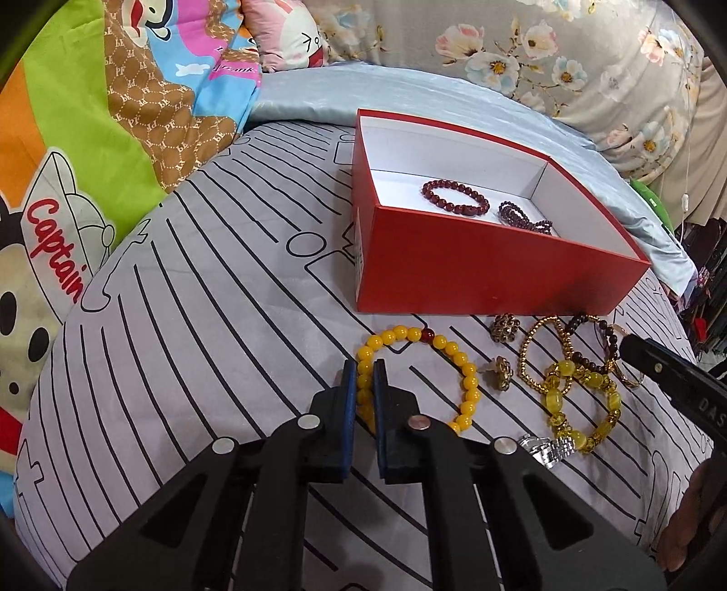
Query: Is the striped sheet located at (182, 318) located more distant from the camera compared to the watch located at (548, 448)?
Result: Yes.
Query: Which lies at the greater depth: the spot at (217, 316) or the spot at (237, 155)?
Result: The spot at (237, 155).
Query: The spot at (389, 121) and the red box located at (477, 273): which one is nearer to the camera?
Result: The red box located at (477, 273).
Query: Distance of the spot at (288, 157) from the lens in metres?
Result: ~0.266 m.
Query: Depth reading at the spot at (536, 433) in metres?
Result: ~0.116 m.
